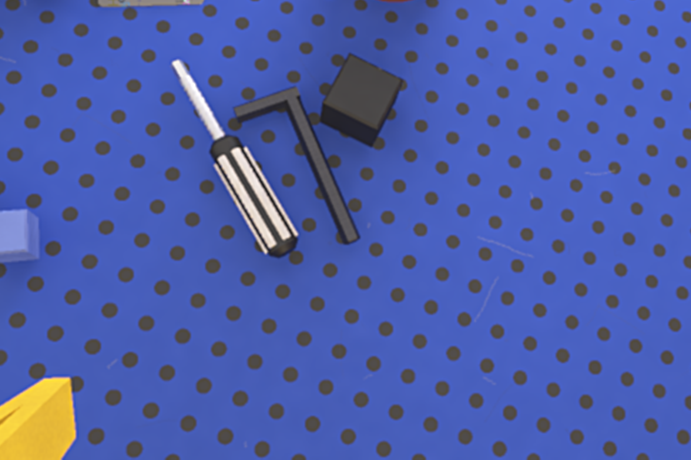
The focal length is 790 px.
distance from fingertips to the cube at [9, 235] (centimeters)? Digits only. 29.2
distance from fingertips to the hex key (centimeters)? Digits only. 28.4
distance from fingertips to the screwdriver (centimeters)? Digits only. 27.2
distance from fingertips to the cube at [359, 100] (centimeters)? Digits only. 27.5
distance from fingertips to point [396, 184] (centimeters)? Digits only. 28.8
